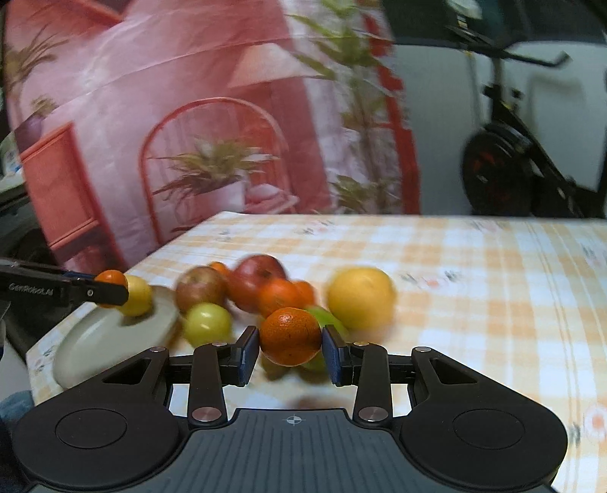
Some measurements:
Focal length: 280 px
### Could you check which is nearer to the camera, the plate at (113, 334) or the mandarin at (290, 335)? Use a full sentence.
In the depth comparison of the plate at (113, 334) and the mandarin at (290, 335), the closer one is the mandarin.

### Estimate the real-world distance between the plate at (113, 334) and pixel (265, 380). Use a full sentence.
The distance of the plate at (113, 334) from pixel (265, 380) is about 237 millimeters.

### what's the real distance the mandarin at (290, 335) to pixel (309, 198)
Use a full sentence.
Taking depth into account, the mandarin at (290, 335) and pixel (309, 198) are 757 millimeters apart.

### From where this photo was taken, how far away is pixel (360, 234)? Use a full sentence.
In this image, the depth of pixel (360, 234) is roughly 408 millimeters.

